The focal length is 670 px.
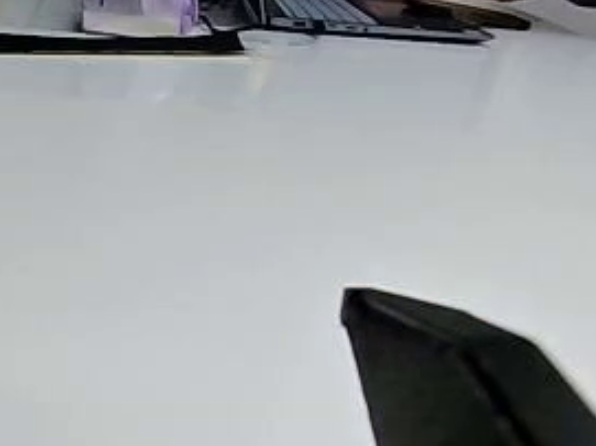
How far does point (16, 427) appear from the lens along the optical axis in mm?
156

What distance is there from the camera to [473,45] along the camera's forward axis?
0.791 meters

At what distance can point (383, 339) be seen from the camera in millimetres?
91

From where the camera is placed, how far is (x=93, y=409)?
0.168 m

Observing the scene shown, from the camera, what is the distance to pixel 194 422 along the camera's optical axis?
17.1cm

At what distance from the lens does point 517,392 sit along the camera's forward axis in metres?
0.069

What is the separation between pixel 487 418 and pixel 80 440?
12.0 centimetres

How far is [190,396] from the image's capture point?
0.180 m

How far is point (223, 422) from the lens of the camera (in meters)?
0.174

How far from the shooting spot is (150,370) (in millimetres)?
186

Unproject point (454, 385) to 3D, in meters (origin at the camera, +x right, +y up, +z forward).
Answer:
(0.016, -0.017, 0.074)

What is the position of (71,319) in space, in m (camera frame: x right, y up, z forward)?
(-0.071, -0.030, 0.200)

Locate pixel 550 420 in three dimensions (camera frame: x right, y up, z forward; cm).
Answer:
(2.3, -1.8, 6.6)
